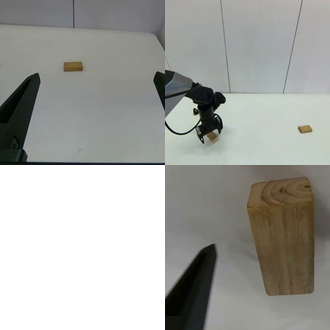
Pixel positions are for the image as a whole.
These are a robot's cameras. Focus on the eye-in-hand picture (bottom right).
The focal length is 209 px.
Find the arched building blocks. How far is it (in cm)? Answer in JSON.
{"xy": [283, 237], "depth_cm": 10.0}
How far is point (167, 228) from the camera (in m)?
0.13
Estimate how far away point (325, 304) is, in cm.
18.1
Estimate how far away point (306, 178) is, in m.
0.11
